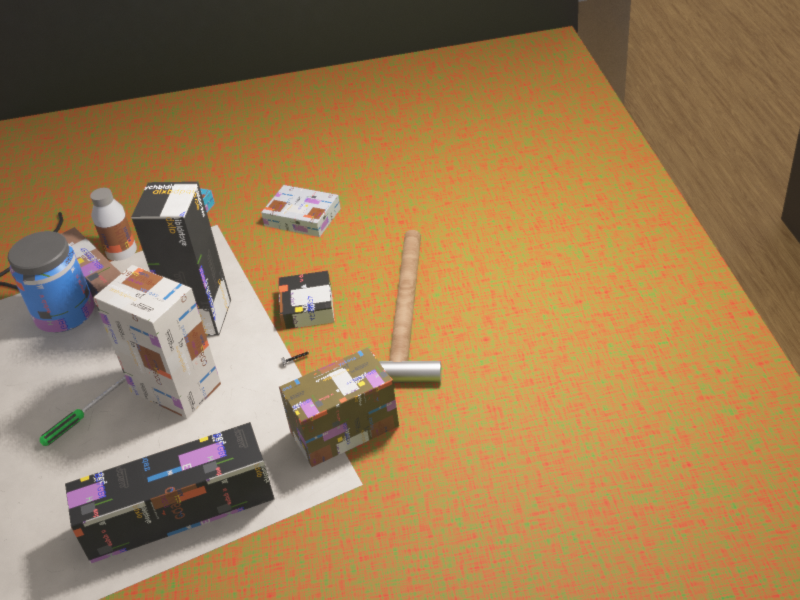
Operator: From the camera, how far is the hammer at x=405, y=319, in m? Roughly is fine.
Robot: Approximately 1.3 metres
Operator: Please report the distance between the lens and the screwdriver at x=72, y=419. Report lengths in m. Roughly is fine.
Robot: Approximately 1.3 metres
Operator: 2.6 metres: is the jar at x=51, y=281 farther than that from the camera?
Robot: No
Operator: Estimate the true distance between the hammer at x=405, y=319 and the screwdriver at x=72, y=419. Report lengths in m. Roughly is fine.
Robot: Approximately 0.4 metres
